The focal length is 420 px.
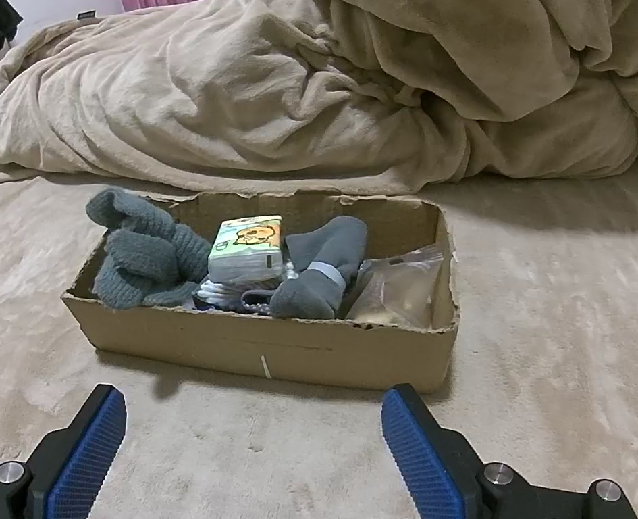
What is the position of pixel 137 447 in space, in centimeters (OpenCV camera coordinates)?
(-11.3, 12.1, 22.8)

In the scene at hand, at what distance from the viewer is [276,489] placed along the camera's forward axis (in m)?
0.21

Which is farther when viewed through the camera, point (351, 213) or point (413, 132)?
point (413, 132)

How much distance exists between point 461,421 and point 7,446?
0.32 metres

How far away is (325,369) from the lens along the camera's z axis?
0.25 metres

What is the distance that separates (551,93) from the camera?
344mm

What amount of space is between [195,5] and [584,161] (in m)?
0.71

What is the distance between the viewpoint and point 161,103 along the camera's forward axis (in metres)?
0.45

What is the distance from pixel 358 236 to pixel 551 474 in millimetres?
201

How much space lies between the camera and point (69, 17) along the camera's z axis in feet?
6.51

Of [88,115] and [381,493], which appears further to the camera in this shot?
[88,115]

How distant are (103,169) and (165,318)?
1.293 feet

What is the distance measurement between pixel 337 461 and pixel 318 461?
1.1 centimetres

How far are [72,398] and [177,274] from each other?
0.12m

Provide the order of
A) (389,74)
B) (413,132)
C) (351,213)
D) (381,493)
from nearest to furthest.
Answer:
(381,493) → (351,213) → (389,74) → (413,132)

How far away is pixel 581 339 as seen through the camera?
0.874 feet

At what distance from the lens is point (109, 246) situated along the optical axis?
225 millimetres

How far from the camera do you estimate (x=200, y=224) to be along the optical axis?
0.34 meters

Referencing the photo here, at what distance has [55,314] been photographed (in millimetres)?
322

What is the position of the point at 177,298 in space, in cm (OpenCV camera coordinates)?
(-9.1, 2.5, 25.7)

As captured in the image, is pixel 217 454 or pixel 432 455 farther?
pixel 217 454

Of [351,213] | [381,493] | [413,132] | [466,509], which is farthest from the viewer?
[413,132]

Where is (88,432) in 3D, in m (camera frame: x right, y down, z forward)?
(-0.053, 0.041, 0.081)
